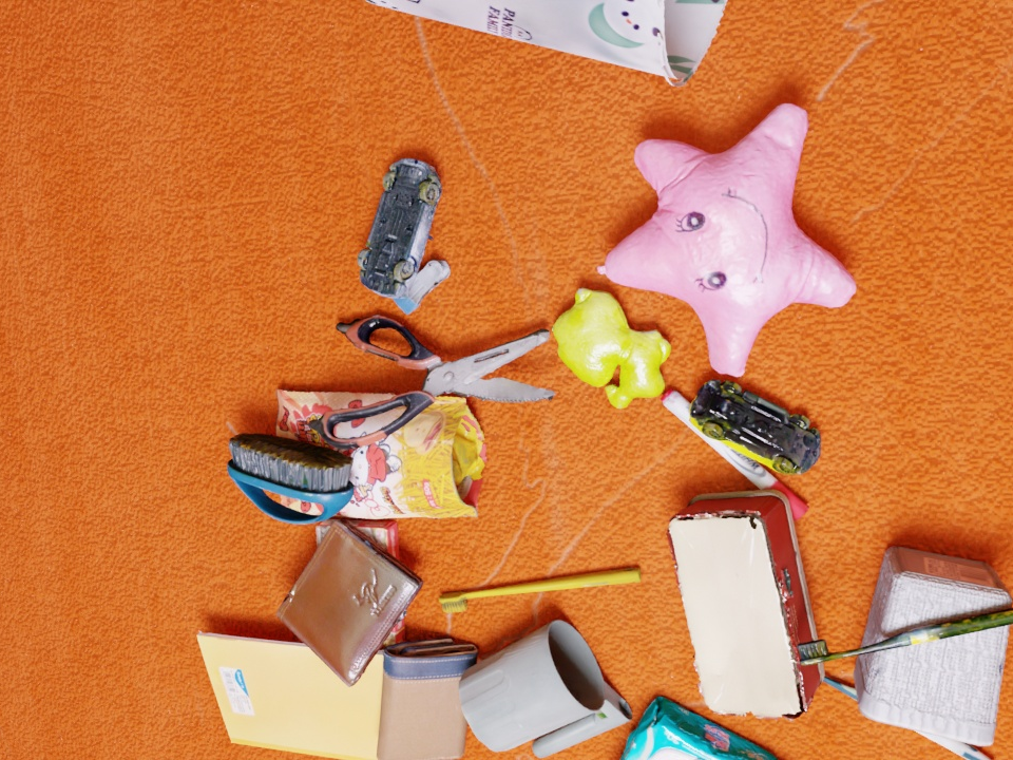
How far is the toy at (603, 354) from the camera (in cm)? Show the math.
Edges: (564, 312), (664, 391)
Physical size ≈ 10.6 cm
Size in the image = √((664 - 564)² + (391 - 312)²) = 127 px
Focal length ≈ 970 px
Distance from the camera = focal length · physical size / size in the image = 970 · 10.6 / 127 = 81.0 cm
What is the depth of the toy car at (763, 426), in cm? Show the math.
Edges: (696, 396), (819, 457)
Physical size ≈ 10.9 cm
Size in the image = √((819 - 696)² + (457 - 396)²) = 137 px
Distance from the camera = focal length · physical size / size in the image = 970 · 10.9 / 137 = 77.2 cm
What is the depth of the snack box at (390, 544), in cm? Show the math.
Edges: (372, 519), (383, 645)
Physical size ≈ 12.1 cm
Size in the image = √((383 - 372)² + (645 - 519)²) = 126 px
Distance from the camera = focal length · physical size / size in the image = 970 · 12.1 / 126 = 93.2 cm
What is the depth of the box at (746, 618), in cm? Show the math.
Edges: (724, 492), (769, 717)
Physical size ≈ 18.2 cm
Size in the image = √((769 - 724)² + (717 - 492)²) = 229 px
Distance from the camera = focal length · physical size / size in the image = 970 · 18.2 / 229 = 77.1 cm
